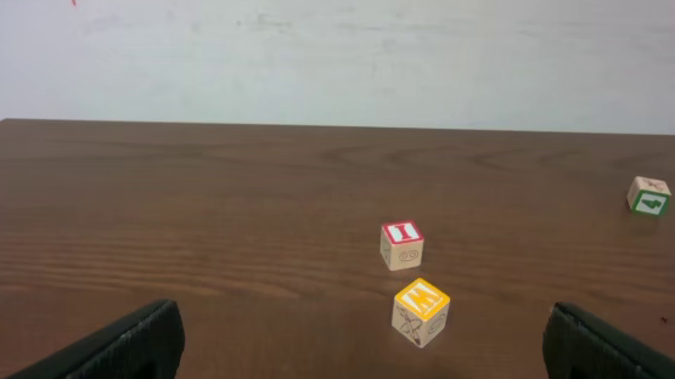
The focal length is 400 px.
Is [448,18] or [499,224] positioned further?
[448,18]

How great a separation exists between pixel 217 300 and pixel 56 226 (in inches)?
8.37

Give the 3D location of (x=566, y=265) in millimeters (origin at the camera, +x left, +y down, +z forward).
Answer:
(-209, 69, 348)

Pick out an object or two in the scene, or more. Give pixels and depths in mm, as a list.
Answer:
- yellow cube (420,311): 269 mm

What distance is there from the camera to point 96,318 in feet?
1.021

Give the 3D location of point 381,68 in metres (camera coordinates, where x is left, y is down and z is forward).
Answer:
(-0.068, -0.187, 0.602)

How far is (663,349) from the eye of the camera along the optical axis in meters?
0.272

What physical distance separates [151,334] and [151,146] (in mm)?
543

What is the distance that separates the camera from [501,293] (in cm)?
32.2

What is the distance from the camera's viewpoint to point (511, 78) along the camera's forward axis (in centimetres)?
59.2

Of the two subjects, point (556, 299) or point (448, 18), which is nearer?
point (556, 299)

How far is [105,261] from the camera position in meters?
0.366

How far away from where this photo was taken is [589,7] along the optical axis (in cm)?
53.3

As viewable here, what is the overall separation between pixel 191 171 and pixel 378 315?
0.317 metres

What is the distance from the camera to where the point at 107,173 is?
50.7cm

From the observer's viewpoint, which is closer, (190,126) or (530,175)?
(530,175)

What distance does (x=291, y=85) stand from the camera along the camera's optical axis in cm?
62.8

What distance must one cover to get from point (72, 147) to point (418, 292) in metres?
0.535
